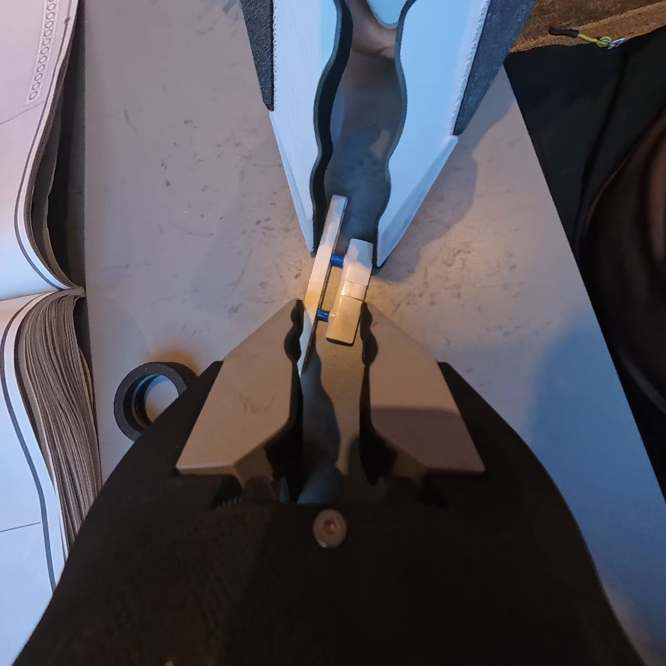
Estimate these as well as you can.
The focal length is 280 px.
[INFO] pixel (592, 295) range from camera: 240 mm.
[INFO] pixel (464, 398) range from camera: 81 mm.
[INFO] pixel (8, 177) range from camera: 157 mm.
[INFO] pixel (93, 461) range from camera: 155 mm.
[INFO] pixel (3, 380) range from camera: 129 mm.
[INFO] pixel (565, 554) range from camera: 50 mm.
